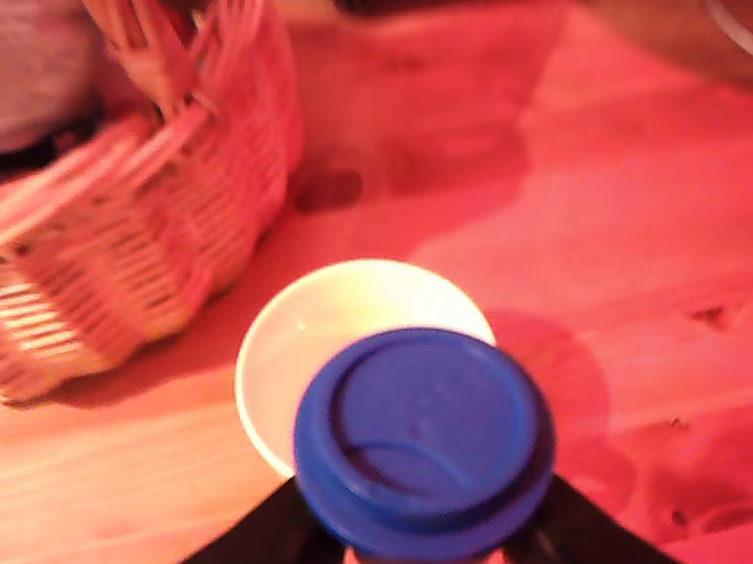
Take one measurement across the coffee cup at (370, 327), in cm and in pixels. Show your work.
Real span ≈ 8.0 cm
Edges: (238, 414), (446, 278)
Span in pixels = sqrt((446 - 238)^2 + (414 - 278)^2) = 249 px
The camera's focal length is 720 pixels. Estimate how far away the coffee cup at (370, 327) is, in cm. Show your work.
Depth = focal length * real span / span in pixels = 720 * 8.0 / 249 = 23.1 cm
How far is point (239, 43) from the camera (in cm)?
24.6
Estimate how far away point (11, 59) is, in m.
0.190
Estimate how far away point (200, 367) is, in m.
0.310
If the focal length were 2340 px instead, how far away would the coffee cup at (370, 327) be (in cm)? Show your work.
Depth = focal length * real span / span in pixels = 2340 * 8.0 / 249 = 75.2 cm
